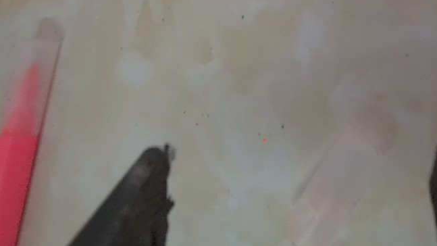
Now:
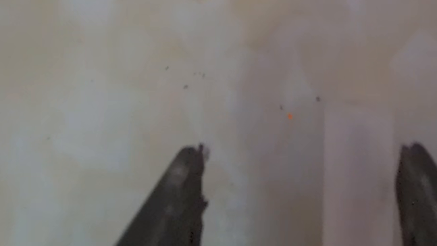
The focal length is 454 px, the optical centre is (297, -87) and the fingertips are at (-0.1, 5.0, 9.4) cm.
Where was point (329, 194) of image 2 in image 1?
[292, 193]
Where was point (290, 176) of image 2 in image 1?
[266, 182]
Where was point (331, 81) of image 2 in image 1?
[290, 114]
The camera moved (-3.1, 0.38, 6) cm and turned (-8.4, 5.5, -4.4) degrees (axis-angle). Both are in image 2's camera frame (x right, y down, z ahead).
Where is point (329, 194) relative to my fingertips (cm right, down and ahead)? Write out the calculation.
In image 1: (292, 193)
Lens distortion: small
Corrected for the turn = (292, 193) rotated by (8.4, -5.5, 4.4) degrees = (233, 107)
Shift in x = 233 - 329 = -96 px
Pixels from centre = 233 - 297 = -64 px
Depth = (focal length · move right - pixels from centre · move ahead) / shift = (454 · (-3.1) - (-64) · 6) / (-96) = (-1407.4 - (-384)) / (-96) = -1023.4 / (-96) = 10.7 cm
Right of the camera ≈ 0.7 cm
Down from the camera ≈ 6.2 cm
From the fingertips = (right, down, depth) - fingertips = (0.7, 6.2, 10.7) - (-0.1, 5.0, 9.4) = (0.8, 1.2, 1.3) cm
If I closed now, would that point be between the fingertips? maybe
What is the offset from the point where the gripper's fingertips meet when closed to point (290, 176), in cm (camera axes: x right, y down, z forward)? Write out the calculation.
In image 1: (266, 182)
Lens distortion: small
Corrected for the turn = (266, 182) rotated by (8.4, -5.5, 4.4) degrees = (209, 97)
Shift in x = 209 - 290 = -81 px
Pixels from centre = 209 - 297 = -88 px
Depth = (focal length · move right - pixels from centre · move ahead) / shift = (454 · (-3.1) - (-88) · 6) / (-81) = (-1407.4 - (-528)) / (-81) = -879.4 / (-81) = 10.9 cm
Right of the camera ≈ -0.2 cm
Down from the camera ≈ 5.9 cm
From the fingertips = (right, down, depth) - fingertips = (-0.2, 5.9, 10.9) - (-0.1, 5.0, 9.4) = (-0.1, 0.9, 1.5) cm
If I closed now, would that point be between the fingertips? maybe
